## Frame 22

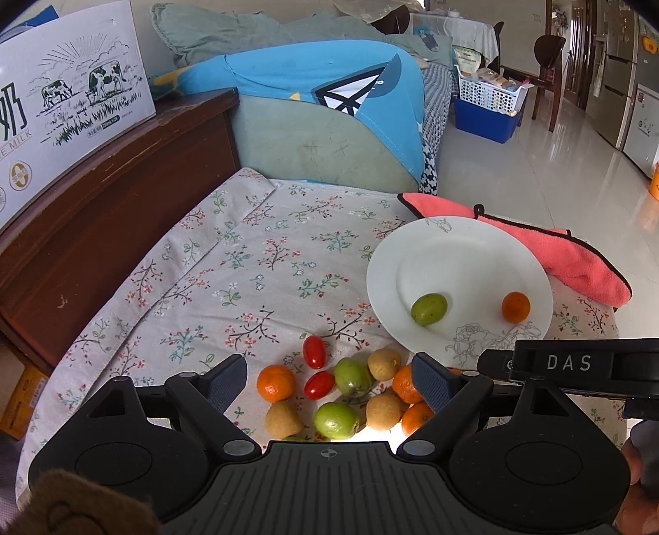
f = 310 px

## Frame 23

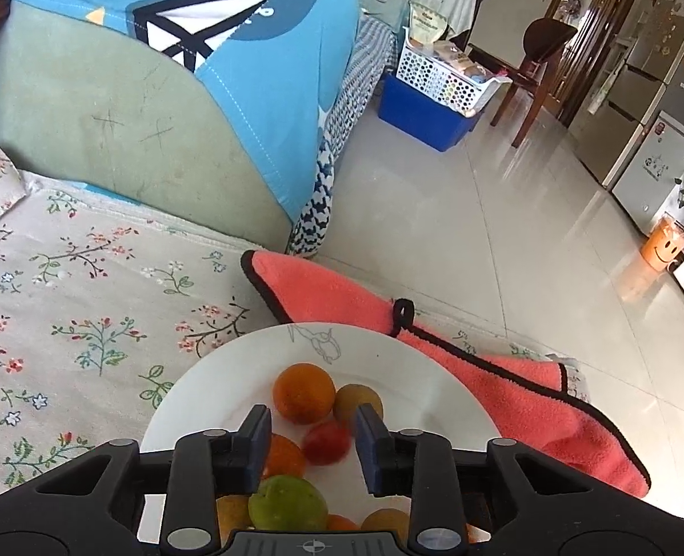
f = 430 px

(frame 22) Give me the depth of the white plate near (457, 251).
33.5 centimetres.
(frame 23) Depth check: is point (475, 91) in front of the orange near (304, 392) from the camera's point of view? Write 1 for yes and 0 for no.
0
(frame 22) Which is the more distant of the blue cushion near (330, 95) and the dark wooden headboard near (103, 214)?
The blue cushion.
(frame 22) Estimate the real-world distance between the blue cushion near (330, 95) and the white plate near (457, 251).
27.9 centimetres.
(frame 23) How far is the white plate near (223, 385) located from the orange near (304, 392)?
4.3 centimetres.
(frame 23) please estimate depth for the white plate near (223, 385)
20.9 centimetres.
